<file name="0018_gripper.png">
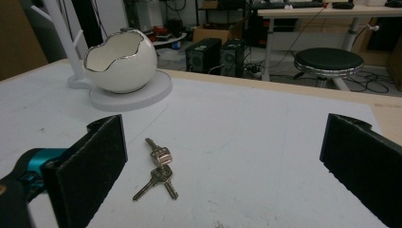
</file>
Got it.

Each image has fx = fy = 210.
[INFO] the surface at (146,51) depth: 37 cm
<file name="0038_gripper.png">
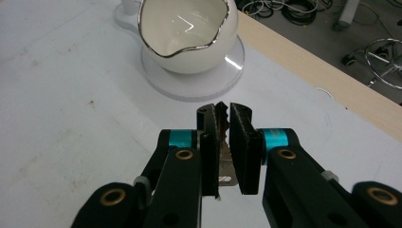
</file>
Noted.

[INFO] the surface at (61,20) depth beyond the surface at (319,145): 9 cm
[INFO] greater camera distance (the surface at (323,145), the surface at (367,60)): the surface at (367,60)
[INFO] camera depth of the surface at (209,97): 30 cm
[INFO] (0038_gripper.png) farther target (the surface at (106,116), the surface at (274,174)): the surface at (106,116)
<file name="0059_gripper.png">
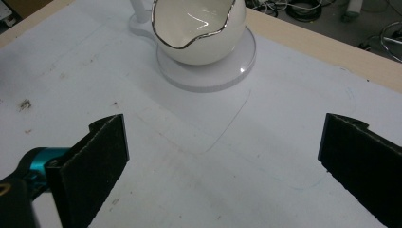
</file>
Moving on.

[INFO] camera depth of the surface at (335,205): 23 cm
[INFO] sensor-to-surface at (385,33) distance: 108 cm
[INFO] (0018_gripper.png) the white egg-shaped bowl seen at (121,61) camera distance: 34 cm
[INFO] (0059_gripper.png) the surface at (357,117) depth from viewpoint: 27 cm
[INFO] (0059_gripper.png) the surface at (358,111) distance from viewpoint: 28 cm
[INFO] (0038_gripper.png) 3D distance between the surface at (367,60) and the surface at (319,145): 113 cm
